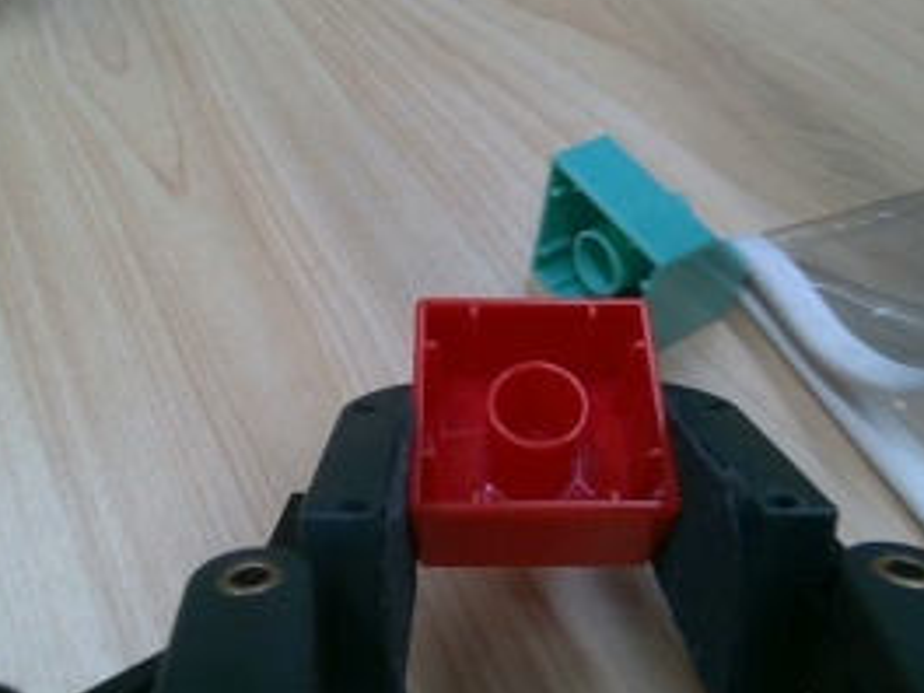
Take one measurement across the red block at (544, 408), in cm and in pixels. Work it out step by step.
True size ≈ 3.3 cm
Edge pixels: (544, 302), (544, 565)
Size in the image = 565 - 302 = 263 px
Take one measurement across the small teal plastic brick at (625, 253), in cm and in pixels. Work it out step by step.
True size ≈ 4.1 cm
Edge pixels: (548, 187), (705, 322)
Size in the image = √((705 - 548)² + (322 - 187)²) = 207 px
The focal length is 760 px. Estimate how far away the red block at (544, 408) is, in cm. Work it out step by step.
Distance = focal length × true size / size in the image = 760 × 3.3 / 263 = 9.5 cm
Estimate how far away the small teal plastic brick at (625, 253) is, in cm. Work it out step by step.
Distance = focal length × true size / size in the image = 760 × 4.1 / 207 = 15.1 cm
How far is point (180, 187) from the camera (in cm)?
17.3
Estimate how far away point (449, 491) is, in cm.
9.5
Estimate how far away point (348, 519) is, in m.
0.070
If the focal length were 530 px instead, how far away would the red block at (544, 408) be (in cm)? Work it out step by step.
Distance = focal length × true size / size in the image = 530 × 3.3 / 263 = 6.7 cm
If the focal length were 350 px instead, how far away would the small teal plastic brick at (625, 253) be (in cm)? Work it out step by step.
Distance = focal length × true size / size in the image = 350 × 4.1 / 207 = 6.9 cm
